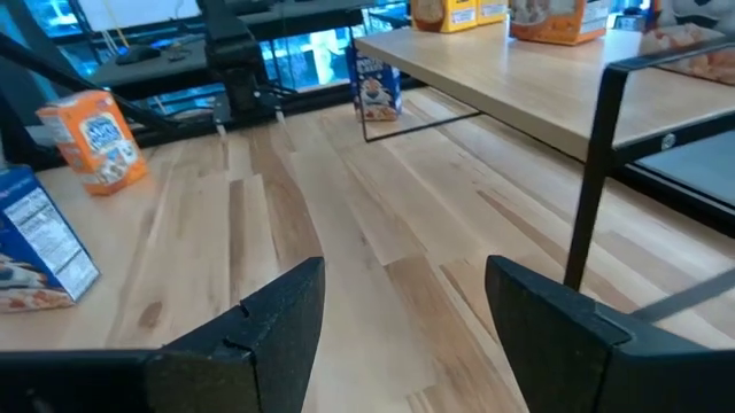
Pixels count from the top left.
### Compute the depth of the point at (33, 282) in camera coordinates. Measure in inches.
about 12.3 inches

### is the point at (588, 218) further away than 4.2 inches from cam
yes

### Work out how far the point at (213, 209) is from the camera's viewpoint. Measure in inches.
about 17.7 inches

### Which has more distance from the camera: the point at (704, 177) or the point at (385, 84)?
the point at (385, 84)

### Need depth of the point at (111, 250) from the camera. Measure in inches.
about 15.7 inches

### I'd like the distance from the camera to the point at (227, 339). Measure in inches.
about 2.4 inches

### How distant is the point at (213, 209) from the point at (33, 282) (inches)?
about 7.0 inches

### Tell me the distance between the point at (385, 84) and the point at (588, 218). Measure in inches.
about 18.8 inches

